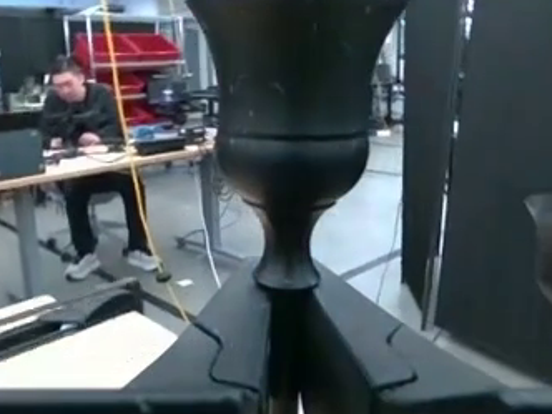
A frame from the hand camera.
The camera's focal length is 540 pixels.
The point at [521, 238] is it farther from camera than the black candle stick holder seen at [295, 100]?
Yes
